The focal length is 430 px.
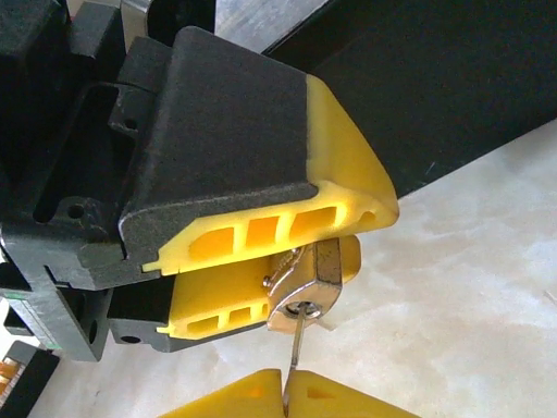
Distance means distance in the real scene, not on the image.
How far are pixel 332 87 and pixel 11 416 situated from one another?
313mm

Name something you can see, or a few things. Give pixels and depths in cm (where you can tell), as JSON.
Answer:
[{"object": "small brass padlock", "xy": [310, 283], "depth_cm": 9.7}, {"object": "slim key", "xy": [296, 347]}]

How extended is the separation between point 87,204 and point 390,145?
11.9 centimetres

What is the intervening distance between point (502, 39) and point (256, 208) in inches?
4.00

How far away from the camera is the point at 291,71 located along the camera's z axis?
10.4 centimetres

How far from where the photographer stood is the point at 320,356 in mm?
161

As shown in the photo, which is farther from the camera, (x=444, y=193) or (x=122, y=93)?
(x=444, y=193)

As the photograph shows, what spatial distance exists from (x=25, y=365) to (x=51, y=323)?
26.1 cm

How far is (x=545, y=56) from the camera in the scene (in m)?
0.136

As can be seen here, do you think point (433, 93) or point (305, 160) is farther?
point (433, 93)

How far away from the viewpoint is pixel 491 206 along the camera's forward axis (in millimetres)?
152

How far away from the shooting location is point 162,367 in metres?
0.225

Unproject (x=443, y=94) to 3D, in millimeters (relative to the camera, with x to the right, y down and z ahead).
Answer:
(56, -39, 148)

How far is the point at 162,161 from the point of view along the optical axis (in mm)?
80

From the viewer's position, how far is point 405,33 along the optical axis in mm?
131

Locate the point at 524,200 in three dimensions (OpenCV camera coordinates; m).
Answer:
(0.084, -0.003, 0.145)

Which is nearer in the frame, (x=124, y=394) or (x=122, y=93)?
(x=122, y=93)

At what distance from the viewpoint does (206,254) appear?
0.299 feet
